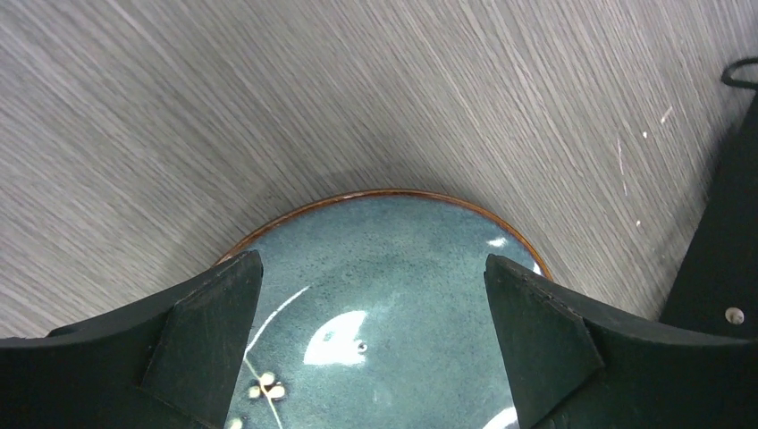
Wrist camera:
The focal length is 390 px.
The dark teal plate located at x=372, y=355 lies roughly 83 mm from the fingertips.
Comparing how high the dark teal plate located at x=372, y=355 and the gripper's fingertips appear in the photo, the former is lower.
